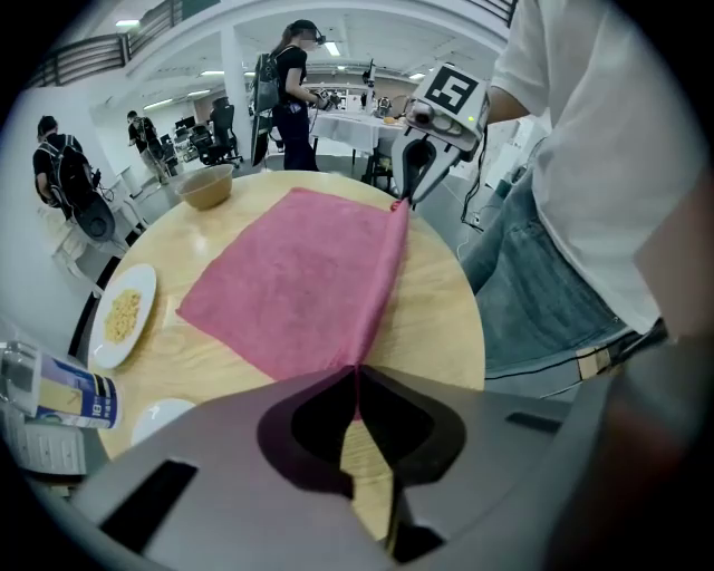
Is the spot at (x=384, y=280) out past 300 mm from the camera? Write 1 for yes and 0 for no.
0
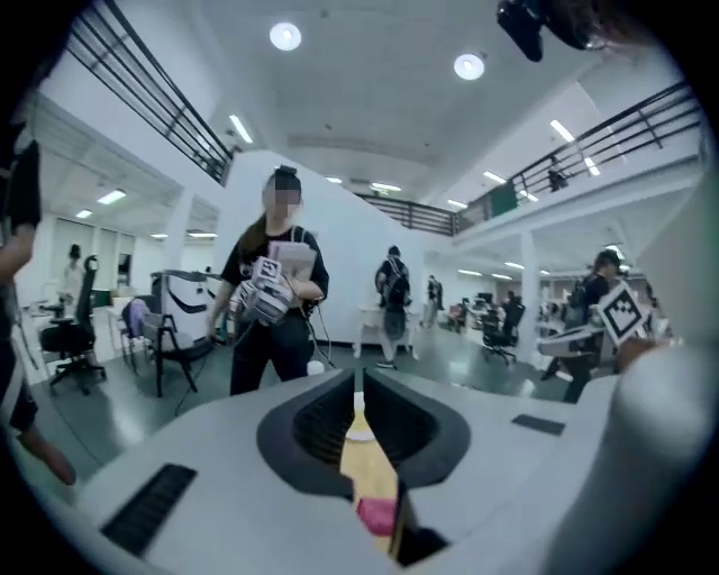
Is the spot at (x=334, y=347) out past 7000 mm from the camera? Write 1 for yes and 0 for no.
0
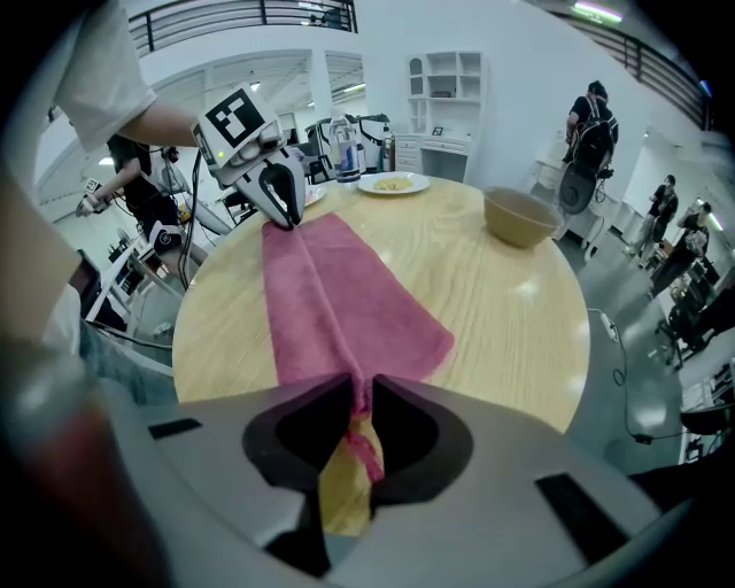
Is the spot at (x=501, y=292) out past 90 mm from the camera? Write 1 for yes and 0 for no.
1
